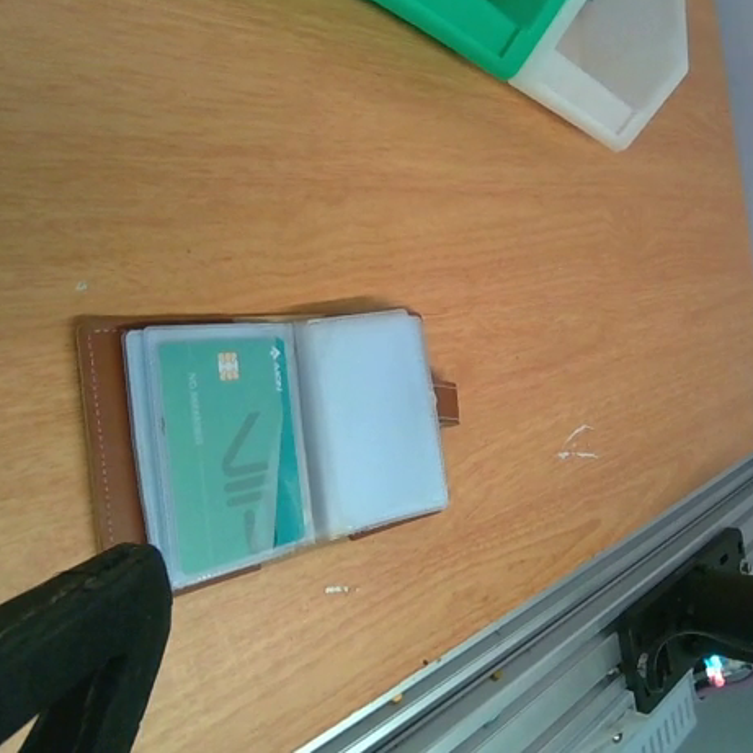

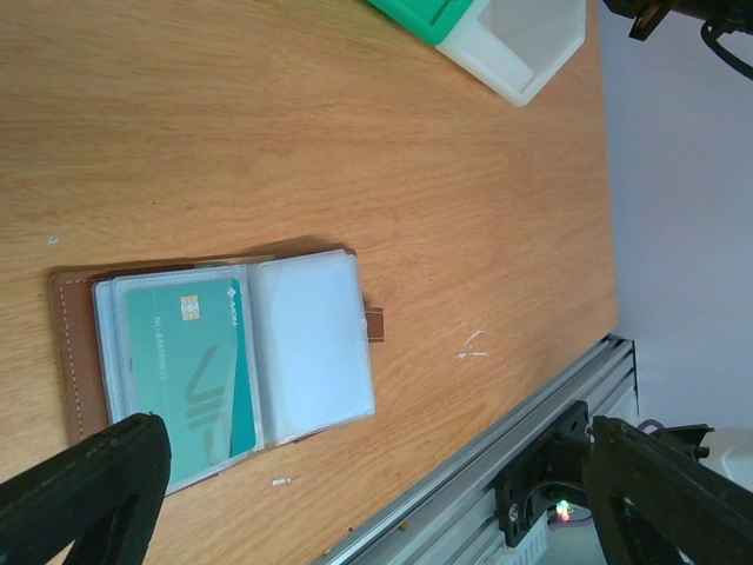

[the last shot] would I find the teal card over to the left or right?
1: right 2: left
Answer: 2
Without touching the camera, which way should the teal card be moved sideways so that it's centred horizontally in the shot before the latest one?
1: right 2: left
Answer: 1
